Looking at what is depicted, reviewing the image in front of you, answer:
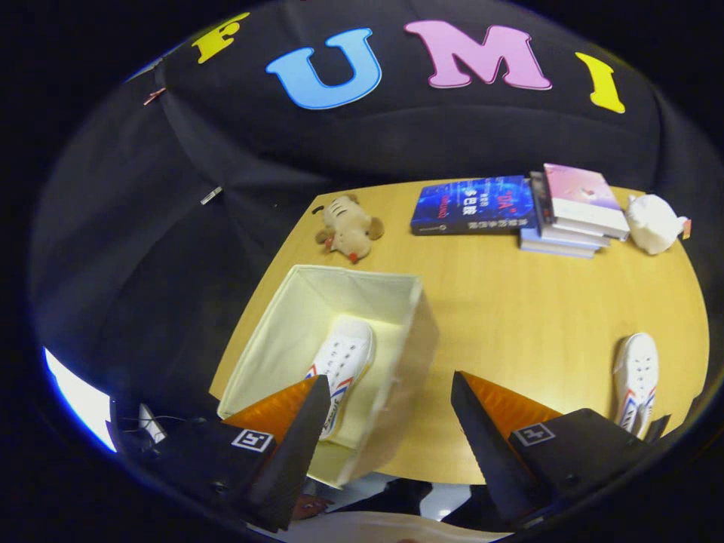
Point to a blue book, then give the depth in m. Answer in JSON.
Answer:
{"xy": [473, 205], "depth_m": 0.468}

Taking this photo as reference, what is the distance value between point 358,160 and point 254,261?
662mm

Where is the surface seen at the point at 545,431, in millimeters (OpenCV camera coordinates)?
(64, 67, 51)

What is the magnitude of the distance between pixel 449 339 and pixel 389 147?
0.64m

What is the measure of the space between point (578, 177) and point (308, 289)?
64.2 centimetres

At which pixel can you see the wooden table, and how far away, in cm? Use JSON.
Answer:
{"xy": [520, 316], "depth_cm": 33.4}

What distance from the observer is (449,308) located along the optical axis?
39.9 centimetres

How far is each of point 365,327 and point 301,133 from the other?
2.389 ft

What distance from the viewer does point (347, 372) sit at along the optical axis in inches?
13.79

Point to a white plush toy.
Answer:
(654,222)

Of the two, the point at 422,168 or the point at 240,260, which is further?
the point at 240,260

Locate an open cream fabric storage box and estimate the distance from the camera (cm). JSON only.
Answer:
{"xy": [409, 354], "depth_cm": 23.8}

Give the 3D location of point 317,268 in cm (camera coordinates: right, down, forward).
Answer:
(-6.1, -0.4, 33.4)

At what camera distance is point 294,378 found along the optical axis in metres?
0.35

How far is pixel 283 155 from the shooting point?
2.578 feet

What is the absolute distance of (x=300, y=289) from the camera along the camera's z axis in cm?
36.8

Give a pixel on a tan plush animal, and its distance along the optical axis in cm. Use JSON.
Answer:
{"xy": [348, 228], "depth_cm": 55.9}

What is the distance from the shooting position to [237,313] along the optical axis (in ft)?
3.06

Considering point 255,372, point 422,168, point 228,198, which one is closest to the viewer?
point 255,372

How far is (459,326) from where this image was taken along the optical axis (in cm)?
36.9

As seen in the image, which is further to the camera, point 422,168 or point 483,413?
point 422,168

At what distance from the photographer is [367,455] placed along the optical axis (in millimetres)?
171
